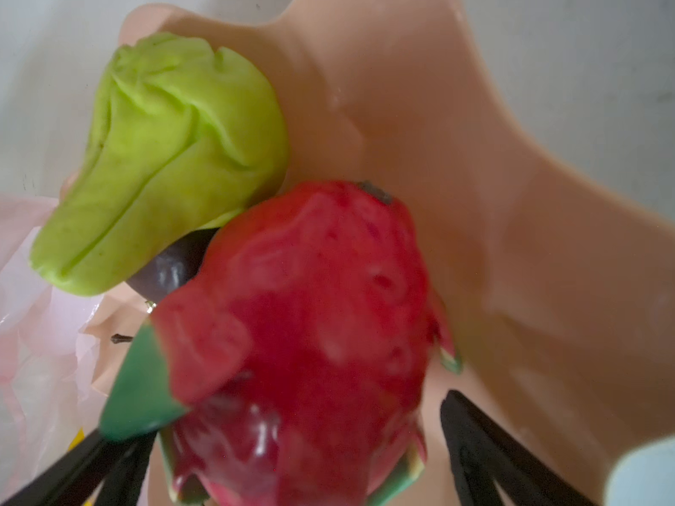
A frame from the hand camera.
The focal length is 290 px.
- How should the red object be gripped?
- Close the jaws gently around its rounded body, avoiding the protruding green-tipped flaps.
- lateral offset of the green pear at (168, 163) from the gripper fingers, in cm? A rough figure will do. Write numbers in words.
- Four centimetres to the left.
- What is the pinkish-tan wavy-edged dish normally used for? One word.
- Holding
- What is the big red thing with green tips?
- It looks like a dragon fruit, possibly an artificial one.
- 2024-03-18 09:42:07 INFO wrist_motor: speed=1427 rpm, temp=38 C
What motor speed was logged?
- The logged motor speed was 1427 rpm.
